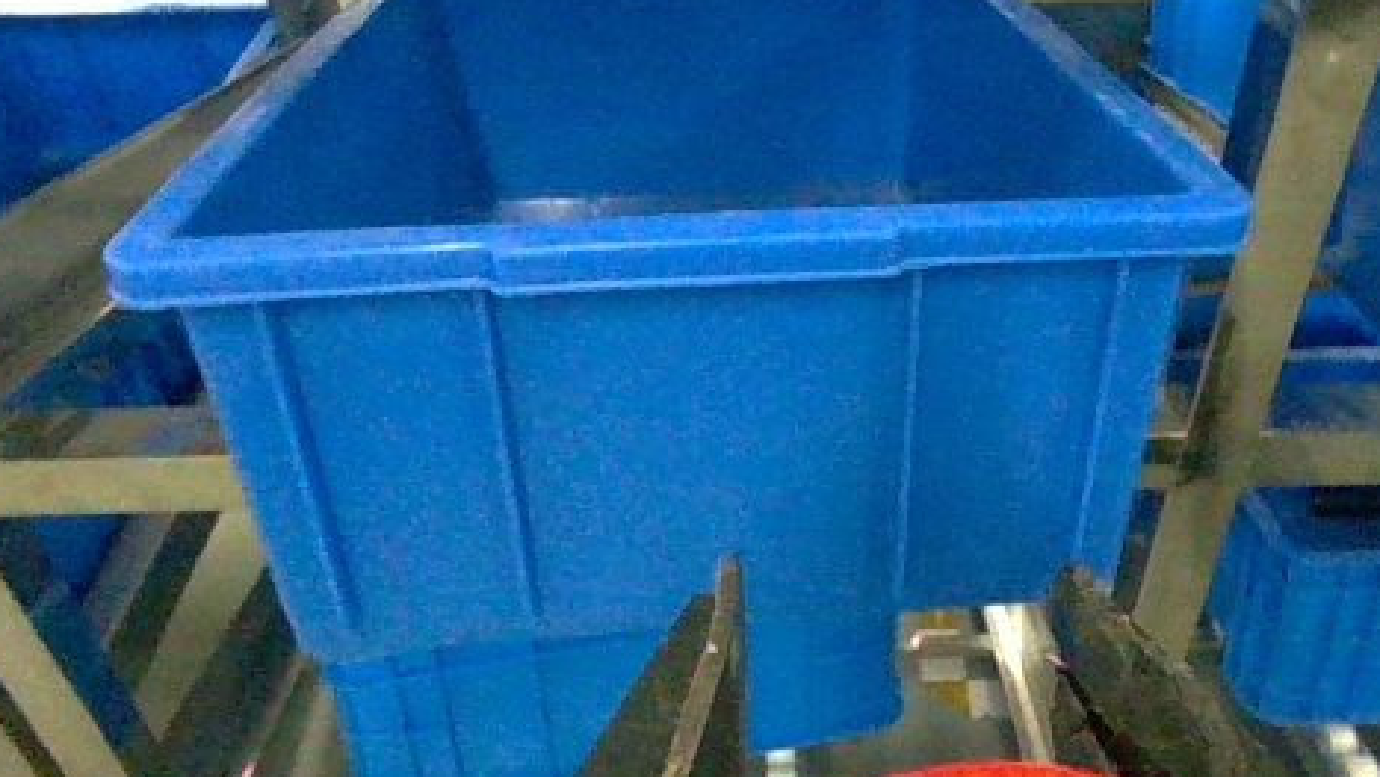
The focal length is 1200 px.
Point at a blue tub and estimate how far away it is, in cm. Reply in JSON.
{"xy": [568, 317], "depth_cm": 36.0}
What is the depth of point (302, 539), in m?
0.396
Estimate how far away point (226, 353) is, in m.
0.356
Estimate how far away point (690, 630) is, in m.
0.088
